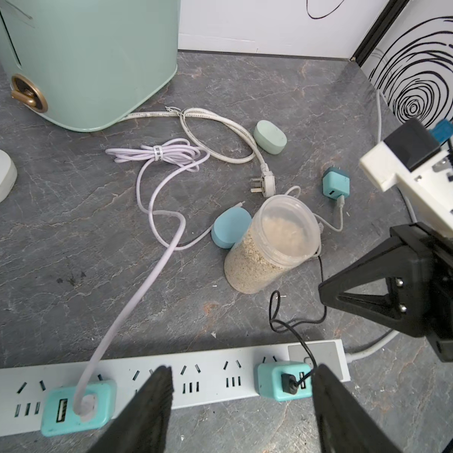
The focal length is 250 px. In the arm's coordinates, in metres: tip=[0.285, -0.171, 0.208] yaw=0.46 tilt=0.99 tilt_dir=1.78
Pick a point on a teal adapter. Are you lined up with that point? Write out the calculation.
Teal adapter: pixel (60, 420)
Where the gripper would land if lowered straight down: (173, 371)
Error right in the picture ≈ -0.080 m
Error up in the picture ≈ -0.027 m
Picture right, in the arm's axes = (cos(yaw), sin(yaw)) = (cos(0.46), sin(0.46)) = (0.896, 0.444)
Picture up, in the arm's axes = (-sin(yaw), cos(yaw)) = (-0.444, 0.896)
Move = error right * picture right + error up * picture up = -0.080 * (0.896, 0.444) + (-0.027) * (-0.444, 0.896) = (-0.060, -0.060) m
New position = tip + move = (0.285, -0.171) + (-0.060, -0.060) = (0.225, -0.231) m
Distance to move = sqrt((-0.060)^2 + (-0.060)^2) = 0.085 m
Lined up (within 0.02 m)? 0.085 >= 0.02, so no
